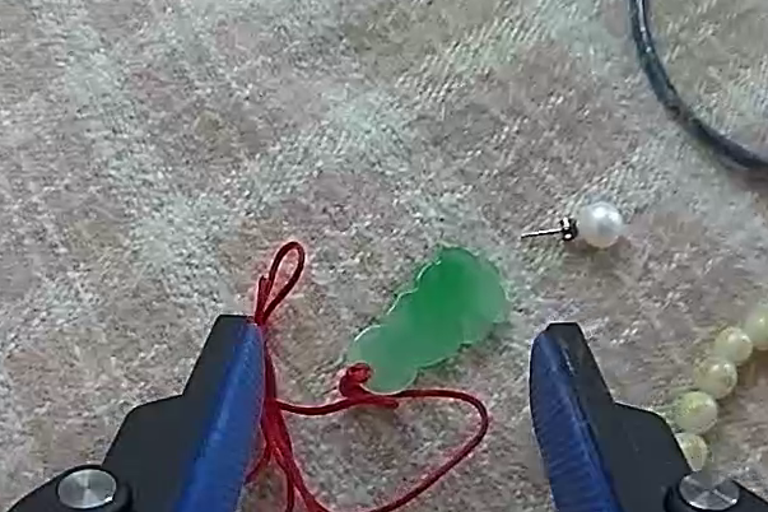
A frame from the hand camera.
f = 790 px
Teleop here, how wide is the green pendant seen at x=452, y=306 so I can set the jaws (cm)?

1.4 centimeters.

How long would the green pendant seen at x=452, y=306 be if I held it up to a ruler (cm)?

3.1 centimeters.

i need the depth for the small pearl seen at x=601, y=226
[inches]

5.5 inches.

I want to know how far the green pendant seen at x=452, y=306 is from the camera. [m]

0.136 meters.

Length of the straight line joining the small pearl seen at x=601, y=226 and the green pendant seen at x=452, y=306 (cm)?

3.1 centimeters.

